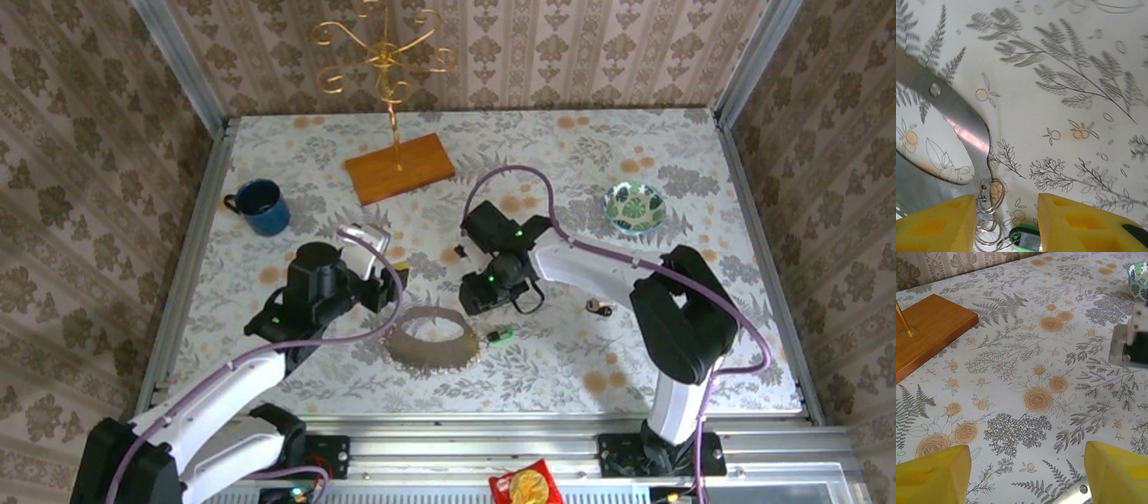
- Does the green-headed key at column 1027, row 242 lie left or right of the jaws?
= right
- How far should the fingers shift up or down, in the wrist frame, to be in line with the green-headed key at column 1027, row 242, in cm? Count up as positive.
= -6.2
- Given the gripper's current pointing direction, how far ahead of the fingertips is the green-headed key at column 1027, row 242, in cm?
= 2.5
